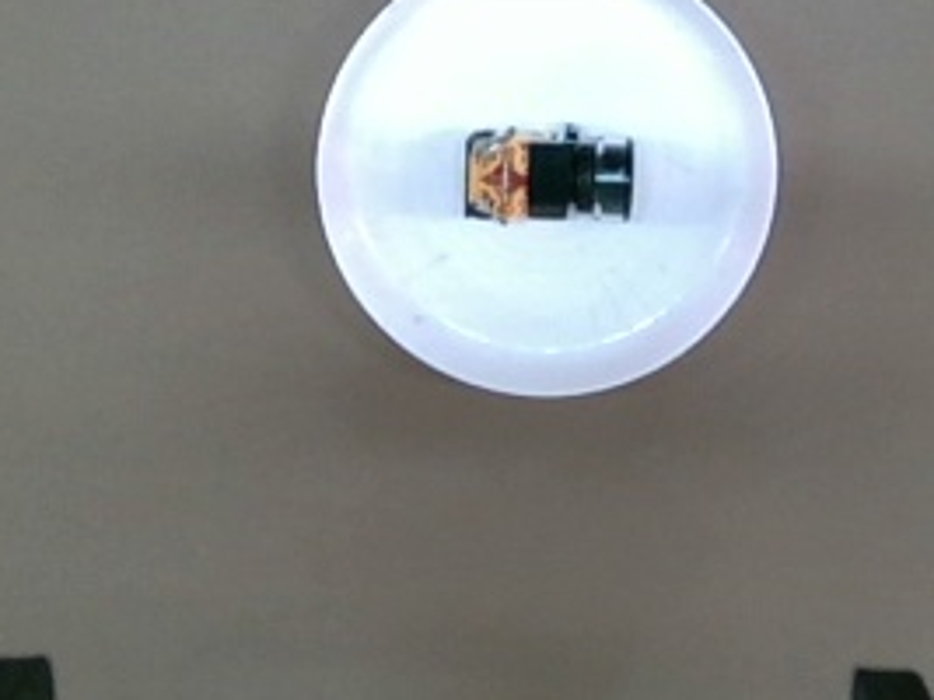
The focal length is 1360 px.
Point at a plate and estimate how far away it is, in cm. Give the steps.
Pixel: (547, 327)
Endpoints: (316, 171), (778, 171)
Span in pixels = 778 - 316 = 462 px
Real span: about 18.6 cm
Depth = focal length * real span / span in pixels = 1360 * 18.6 / 462 = 54.8 cm
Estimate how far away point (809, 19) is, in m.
0.550
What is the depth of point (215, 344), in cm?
57.3
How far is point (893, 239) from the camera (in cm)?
56.8
